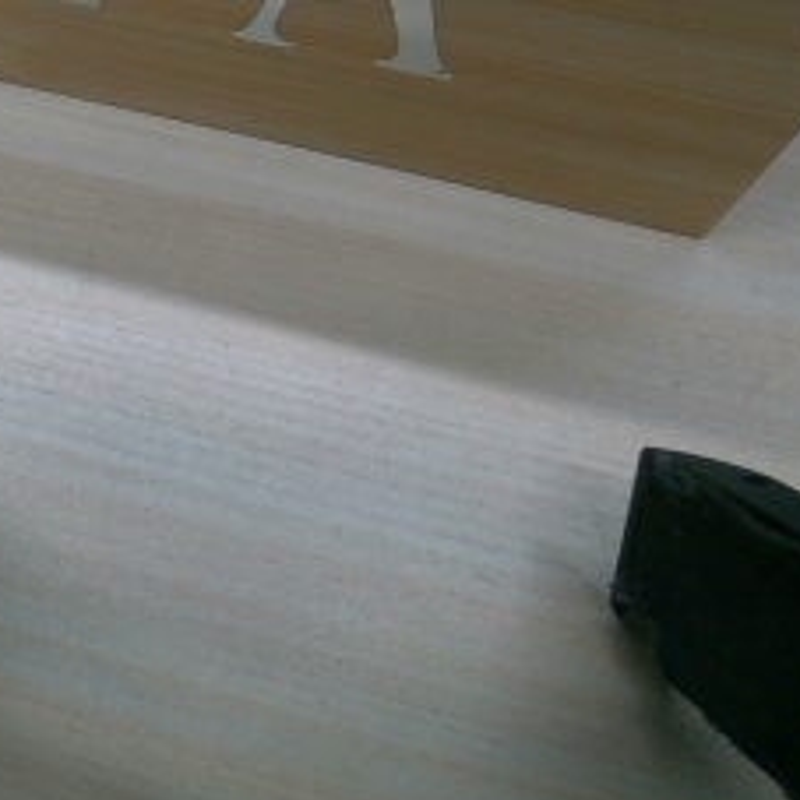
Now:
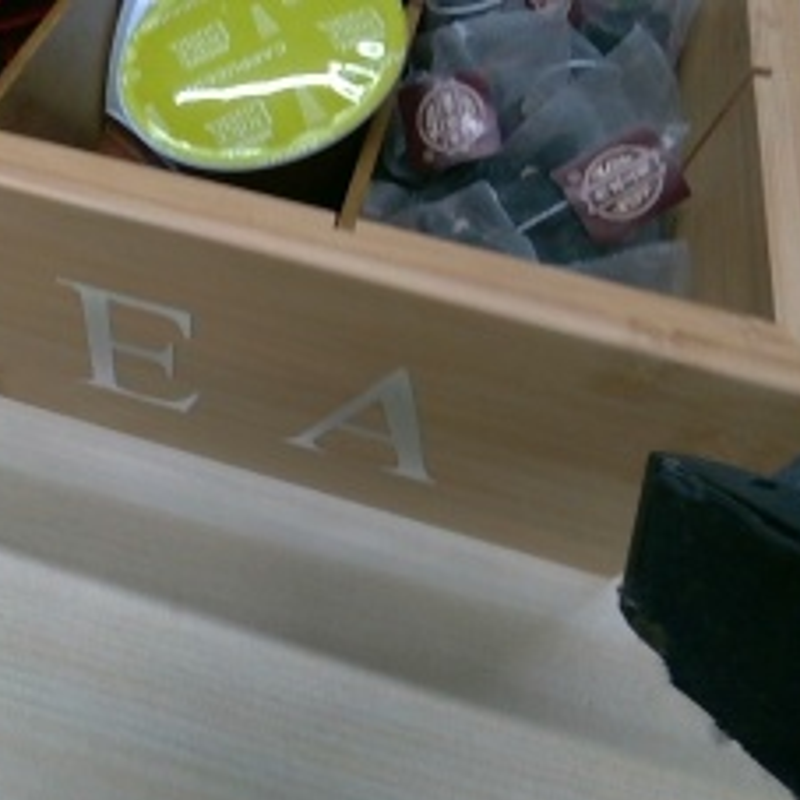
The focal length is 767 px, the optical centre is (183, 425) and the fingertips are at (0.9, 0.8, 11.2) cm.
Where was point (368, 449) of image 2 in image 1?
[355, 29]
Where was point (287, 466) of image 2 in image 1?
[239, 98]
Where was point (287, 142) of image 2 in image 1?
out of view
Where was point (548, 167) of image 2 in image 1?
out of view
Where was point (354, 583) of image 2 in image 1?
[338, 247]
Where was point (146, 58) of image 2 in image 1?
out of view
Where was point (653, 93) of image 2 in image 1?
out of view
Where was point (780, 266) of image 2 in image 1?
out of view
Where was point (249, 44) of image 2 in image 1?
out of view
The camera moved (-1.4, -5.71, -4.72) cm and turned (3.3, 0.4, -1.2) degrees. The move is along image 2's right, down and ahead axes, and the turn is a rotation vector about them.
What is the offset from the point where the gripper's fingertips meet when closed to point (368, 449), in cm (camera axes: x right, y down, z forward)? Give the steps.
In image 1: (355, 29)
Lens distortion: small
Without the rotation = (355, 29) rotated by (-3.3, -0.4, 1.2) degrees = (352, 87)
Parallax in y = 87 - 449 = -362 px
Pixels from centre = 87 - 425 = -338 px
Depth = (focal length * move down - pixels from centre * move ahead) / parallax = (767 * (-5.71) - (-338) * (-4.72)) / (-362) = (-4379.57 - 1595.36) / (-362) = -5974.93 / (-362) = 16.5 cm
Right of the camera = (x - centre x) * depth / focal length = (368 - 183) * 16.5 / 767 = 4.0 cm
Down from the camera = (y - centre y) * depth / focal length = (449 - 425) * 16.5 / 767 = 0.5 cm
From the fingertips = (right, down, depth) - fingertips = (4.0, 0.5, 16.5) - (0.9, 0.8, 11.2) = (3.1, -0.3, 5.3) cm
If I closed now, would that point be between the fingertips? no
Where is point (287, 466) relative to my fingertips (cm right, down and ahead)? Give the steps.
In image 1: (239, 98)
Lens distortion: small
Without the rotation = (239, 98) rotated by (-3.3, -0.4, 1.2) degrees = (239, 150)
Parallax in y = 150 - 466 = -316 px
Pixels from centre = 150 - 425 = -275 px
Depth = (focal length * move down - pixels from centre * move ahead) / parallax = (767 * (-5.71) - (-275) * (-4.72)) / (-316) = (-4379.57 - 1298) / (-316) = -5677.57 / (-316) = 18.0 cm
Right of the camera = (x - centre x) * depth / focal length = (287 - 183) * 18.0 / 767 = 2.4 cm
Down from the camera = (y - centre y) * depth / focal length = (466 - 425) * 18.0 / 767 = 1.0 cm
From the fingertips = (right, down, depth) - fingertips = (2.4, 1.0, 18.0) - (0.9, 0.8, 11.2) = (1.5, 0.2, 6.8) cm
If I closed now, would that point be between the fingertips? no
